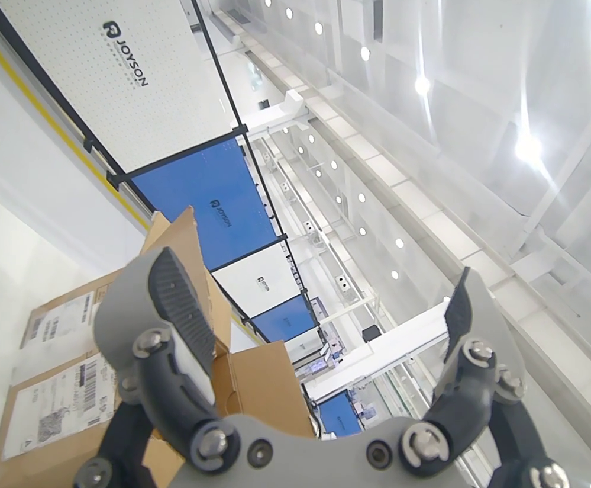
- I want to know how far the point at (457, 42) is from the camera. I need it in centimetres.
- 403.9 centimetres.
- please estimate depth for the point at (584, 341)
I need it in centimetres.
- 364.6 centimetres.
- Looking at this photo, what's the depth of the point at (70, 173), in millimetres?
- 1919 millimetres.
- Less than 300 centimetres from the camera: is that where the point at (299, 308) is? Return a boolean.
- False
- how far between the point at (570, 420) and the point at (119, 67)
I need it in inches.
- 278.9 inches.
